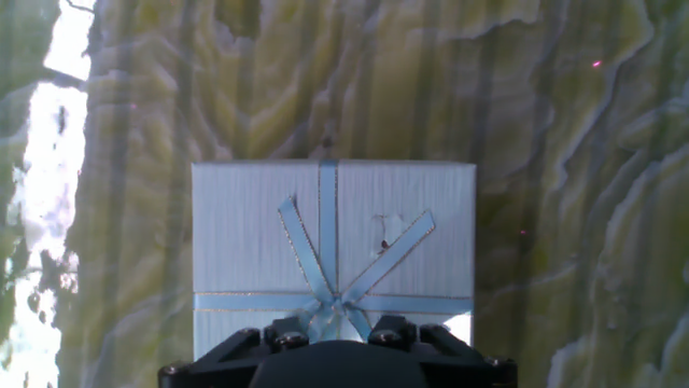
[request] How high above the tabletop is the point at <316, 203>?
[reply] About 0.076m.
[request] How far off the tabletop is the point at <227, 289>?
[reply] About 0.074m.
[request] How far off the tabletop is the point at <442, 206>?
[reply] About 0.083m.
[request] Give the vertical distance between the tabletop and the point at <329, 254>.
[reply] About 0.077m.
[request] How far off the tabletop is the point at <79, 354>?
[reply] About 0.000m.
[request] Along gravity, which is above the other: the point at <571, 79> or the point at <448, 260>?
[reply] The point at <448, 260>.
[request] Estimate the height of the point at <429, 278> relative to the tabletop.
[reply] About 0.086m.
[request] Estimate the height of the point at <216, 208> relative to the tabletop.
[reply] About 0.075m.
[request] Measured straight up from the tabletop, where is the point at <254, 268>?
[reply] About 0.075m.
